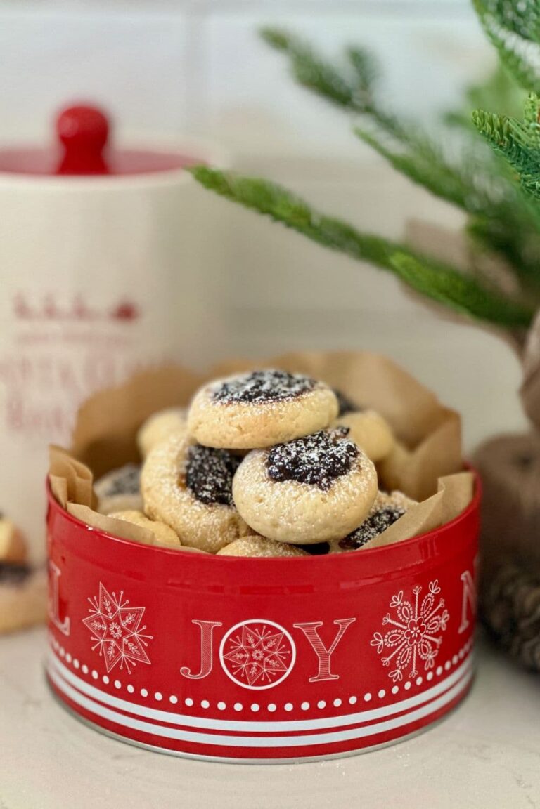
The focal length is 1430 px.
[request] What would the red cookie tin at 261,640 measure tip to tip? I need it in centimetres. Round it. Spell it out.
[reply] Fourteen centimetres
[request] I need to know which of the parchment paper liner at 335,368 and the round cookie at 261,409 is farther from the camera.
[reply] The parchment paper liner
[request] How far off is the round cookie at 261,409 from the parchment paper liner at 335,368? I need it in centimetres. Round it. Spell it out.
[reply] Eleven centimetres
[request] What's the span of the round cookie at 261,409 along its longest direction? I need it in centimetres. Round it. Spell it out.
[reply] Five centimetres
